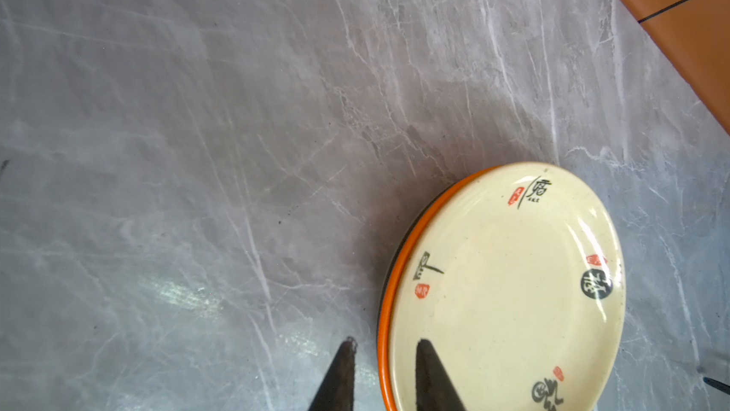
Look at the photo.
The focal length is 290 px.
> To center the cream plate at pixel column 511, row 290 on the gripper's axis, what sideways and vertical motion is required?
The sideways and vertical offset from the gripper's axis to the cream plate at pixel column 511, row 290 is 2.9 inches to the right and 1.2 inches down.
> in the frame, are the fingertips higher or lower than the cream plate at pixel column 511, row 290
In the frame, the fingertips appear lower than the cream plate at pixel column 511, row 290.
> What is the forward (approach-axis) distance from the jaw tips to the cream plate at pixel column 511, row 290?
Measured along the approach axis, the fingertips are short of the cream plate at pixel column 511, row 290 by 2.4 inches.
